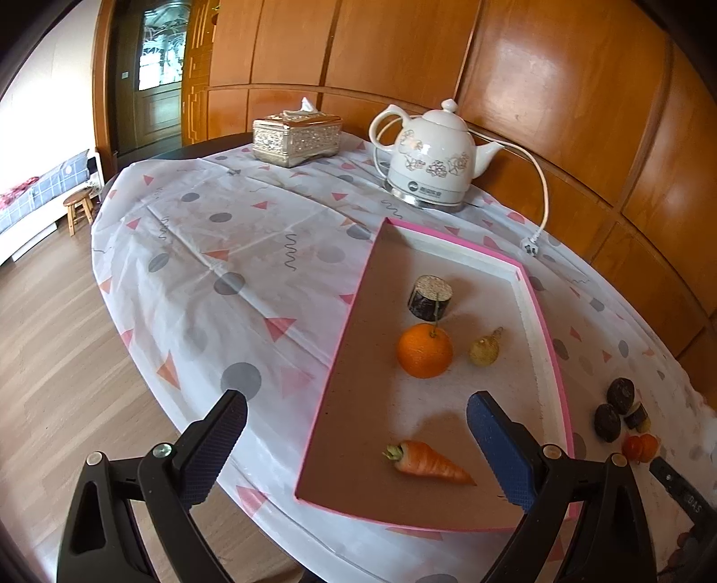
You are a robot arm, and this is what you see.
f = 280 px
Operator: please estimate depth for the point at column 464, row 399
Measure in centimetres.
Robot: 19.2 cm
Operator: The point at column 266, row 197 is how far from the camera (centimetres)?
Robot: 36.9 cm
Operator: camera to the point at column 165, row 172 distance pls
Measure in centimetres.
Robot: 39.8 cm
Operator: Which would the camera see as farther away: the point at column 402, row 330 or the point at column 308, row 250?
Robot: the point at column 308, row 250
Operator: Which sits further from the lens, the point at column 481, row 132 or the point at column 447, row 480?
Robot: the point at column 481, row 132
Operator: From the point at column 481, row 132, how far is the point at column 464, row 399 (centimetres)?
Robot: 52.2 cm
